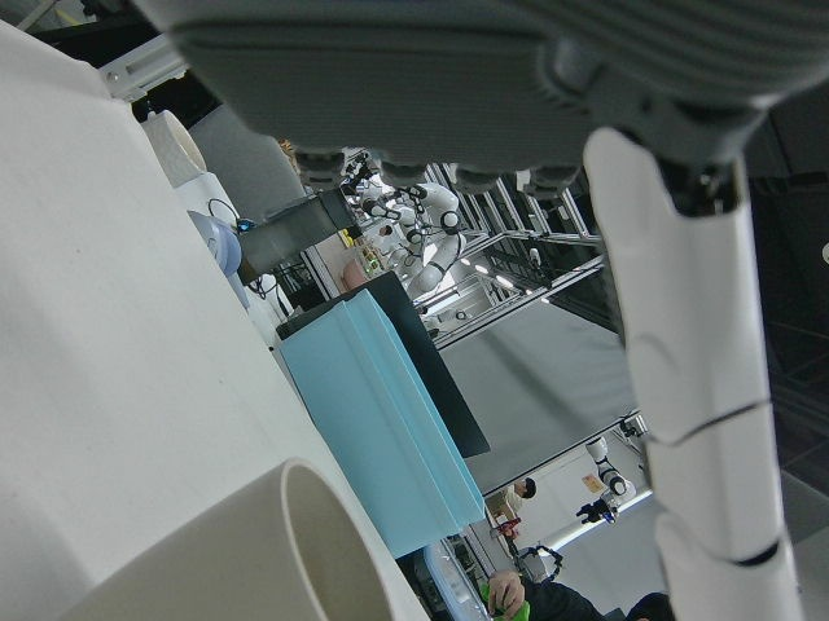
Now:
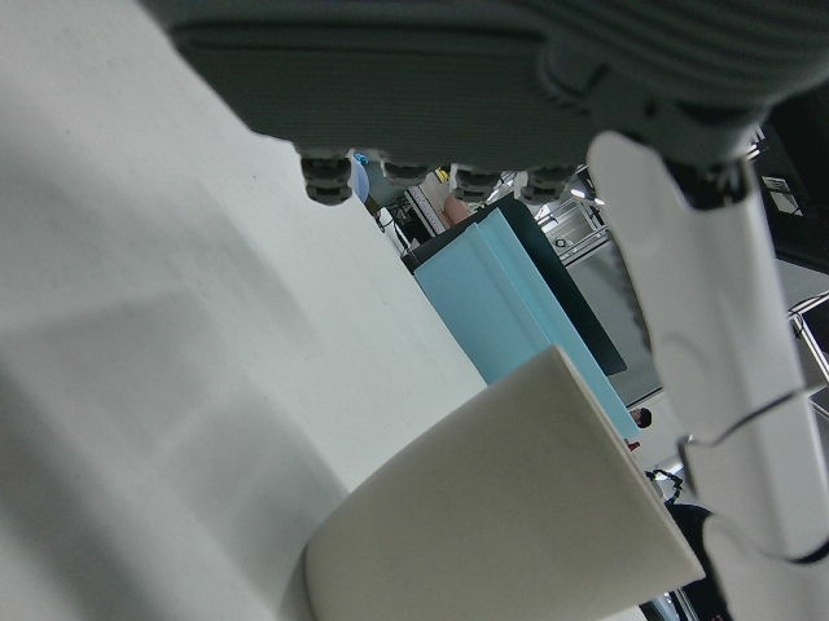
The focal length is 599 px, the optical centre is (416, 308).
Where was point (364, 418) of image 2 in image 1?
[151, 510]
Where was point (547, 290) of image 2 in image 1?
[406, 372]
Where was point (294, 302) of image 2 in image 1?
[91, 385]
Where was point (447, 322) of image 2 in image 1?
[307, 397]
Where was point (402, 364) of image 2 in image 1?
[224, 447]
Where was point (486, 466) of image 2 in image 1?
[184, 587]
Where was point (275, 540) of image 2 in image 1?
out of view
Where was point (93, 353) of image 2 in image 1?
out of view
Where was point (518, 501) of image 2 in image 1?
out of view
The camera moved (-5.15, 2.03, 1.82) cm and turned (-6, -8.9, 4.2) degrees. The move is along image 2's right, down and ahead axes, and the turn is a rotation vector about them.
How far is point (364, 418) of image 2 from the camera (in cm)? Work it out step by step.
Same point in image 1: (151, 510)
Lens distortion: small
Without the rotation = (151, 510) rotated by (6, 8.9, -4.2) degrees = (274, 448)
Disparity in x = 274 - 364 = -90 px
Pixels from centre = 274 - 416 = -142 px
Depth = (focal length * move right - pixels from centre * move ahead) / disparity = (599 * (-5.15) - (-142) * 1.82) / (-90) = (-3084.85 - (-258.44)) / (-90) = -2826.41 / (-90) = 31.4 cm
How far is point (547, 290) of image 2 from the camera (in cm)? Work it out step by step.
Same point in image 1: (406, 372)
Lens distortion: small
Without the rotation = (406, 372) rotated by (6, 8.9, -4.2) degrees = (502, 306)
Disparity in x = 502 - 547 = -45 px
Pixels from centre = 502 - 416 = 86 px
Depth = (focal length * move right - pixels from centre * move ahead) / disparity = (599 * (-5.15) - 86 * 1.82) / (-45) = (-3084.85 - 156.52) / (-45) = -3241.37 / (-45) = 72.0 cm
